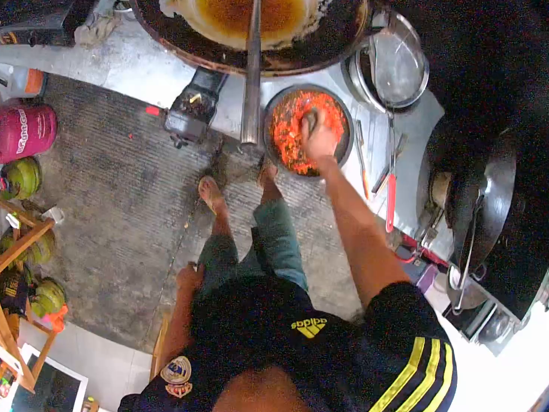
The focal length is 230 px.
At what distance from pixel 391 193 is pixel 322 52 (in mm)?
386

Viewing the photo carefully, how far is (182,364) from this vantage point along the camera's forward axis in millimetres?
195

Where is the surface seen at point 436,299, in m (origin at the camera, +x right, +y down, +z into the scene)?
(1.356, 0.742, 1.409)

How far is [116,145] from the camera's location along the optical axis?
38.07 inches

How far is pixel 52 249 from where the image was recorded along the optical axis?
89.6cm

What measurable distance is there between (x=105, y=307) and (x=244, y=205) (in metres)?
1.23

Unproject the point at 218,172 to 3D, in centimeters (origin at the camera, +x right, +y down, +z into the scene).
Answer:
(-28.4, -17.6, 114.8)

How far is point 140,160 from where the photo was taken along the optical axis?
3.339 ft

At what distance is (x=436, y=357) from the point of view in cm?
12.5

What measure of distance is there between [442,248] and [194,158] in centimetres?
135.4

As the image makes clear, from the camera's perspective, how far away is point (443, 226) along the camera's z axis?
33.53 inches

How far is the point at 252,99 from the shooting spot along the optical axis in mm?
304

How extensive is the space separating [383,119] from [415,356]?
70.4 cm

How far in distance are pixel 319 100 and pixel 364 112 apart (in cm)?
18.8

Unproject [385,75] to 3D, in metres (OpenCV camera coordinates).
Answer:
(0.325, -0.366, 0.518)

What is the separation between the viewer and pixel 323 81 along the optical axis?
564mm

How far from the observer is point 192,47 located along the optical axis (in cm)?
30.7
